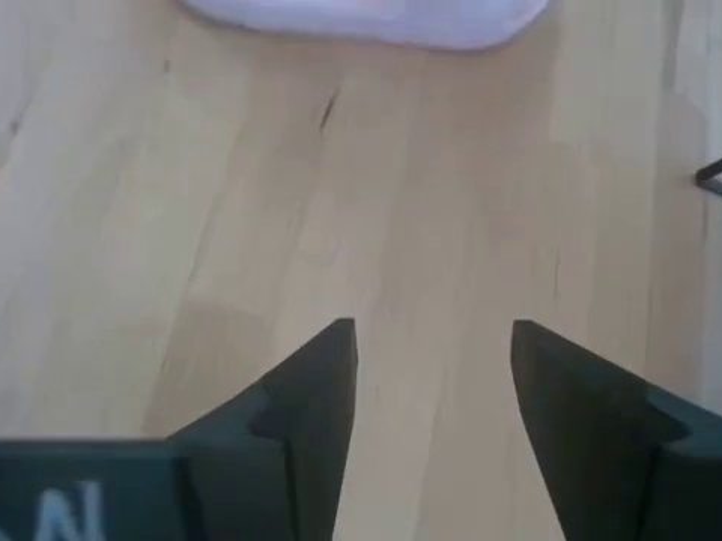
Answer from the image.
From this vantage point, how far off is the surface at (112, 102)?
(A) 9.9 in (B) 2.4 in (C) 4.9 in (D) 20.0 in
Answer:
(A)
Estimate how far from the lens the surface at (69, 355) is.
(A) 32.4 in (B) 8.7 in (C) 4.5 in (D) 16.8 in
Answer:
(B)
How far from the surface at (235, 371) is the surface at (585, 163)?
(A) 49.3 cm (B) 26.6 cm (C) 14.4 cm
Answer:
(B)
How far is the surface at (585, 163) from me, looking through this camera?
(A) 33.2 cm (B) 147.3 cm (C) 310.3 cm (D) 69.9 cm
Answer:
(A)
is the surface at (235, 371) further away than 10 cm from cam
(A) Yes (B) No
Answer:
(A)
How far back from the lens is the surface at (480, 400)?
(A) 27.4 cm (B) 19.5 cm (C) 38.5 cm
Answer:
(A)
